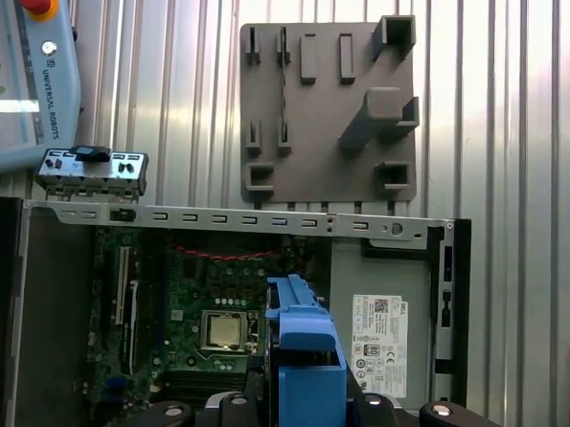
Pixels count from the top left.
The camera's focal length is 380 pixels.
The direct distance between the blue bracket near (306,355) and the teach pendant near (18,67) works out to 48.0 cm.
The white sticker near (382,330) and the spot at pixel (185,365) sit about 24.2 cm from each other.
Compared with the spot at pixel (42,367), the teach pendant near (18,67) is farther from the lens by 10.7 cm.
